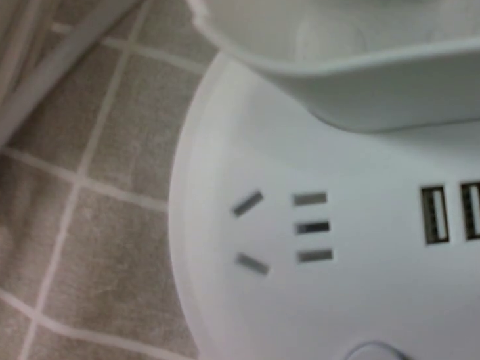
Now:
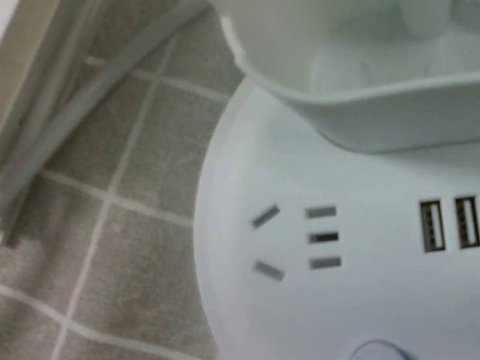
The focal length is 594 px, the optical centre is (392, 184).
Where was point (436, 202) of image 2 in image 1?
[439, 188]
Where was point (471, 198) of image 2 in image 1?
[479, 184]
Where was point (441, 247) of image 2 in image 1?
[445, 238]
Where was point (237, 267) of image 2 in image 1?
[217, 259]
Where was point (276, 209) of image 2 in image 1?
[259, 195]
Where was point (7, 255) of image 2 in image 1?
out of view
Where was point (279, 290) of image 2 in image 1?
[263, 286]
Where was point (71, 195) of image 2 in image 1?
[37, 177]
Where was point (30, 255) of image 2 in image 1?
out of view
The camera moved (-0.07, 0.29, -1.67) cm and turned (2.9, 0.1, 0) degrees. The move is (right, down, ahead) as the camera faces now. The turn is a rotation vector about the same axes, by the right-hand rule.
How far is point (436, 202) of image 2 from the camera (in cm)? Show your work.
Match in image 1: (439, 188)
Lens distortion: small
With the camera's turn undone = (439, 188) rotated by (-2.9, -0.1, 0) degrees = (438, 218)
Parallax in y = 218 - 202 = 16 px
Pixels from centre = 218 - 184 = 34 px
Depth = (focal length * move down - pixels from centre * move ahead) / parallax = (594 * 0.29 - 34 * (-1.67)) / 16 = (172.26 - (-56.78)) / 16 = 229.04 / 16 = 14.3 cm
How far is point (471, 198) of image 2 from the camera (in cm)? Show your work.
Match in image 1: (479, 184)
Lens distortion: small
With the camera's turn undone = (479, 184) rotated by (-2.9, -0.1, 0) degrees = (478, 214)
Parallax in y = 214 - 198 = 16 px
Pixels from centre = 214 - 184 = 30 px
Depth = (focal length * move down - pixels from centre * move ahead) / parallax = (594 * 0.29 - 30 * (-1.67)) / 16 = (172.26 - (-50.1)) / 16 = 222.36 / 16 = 13.9 cm
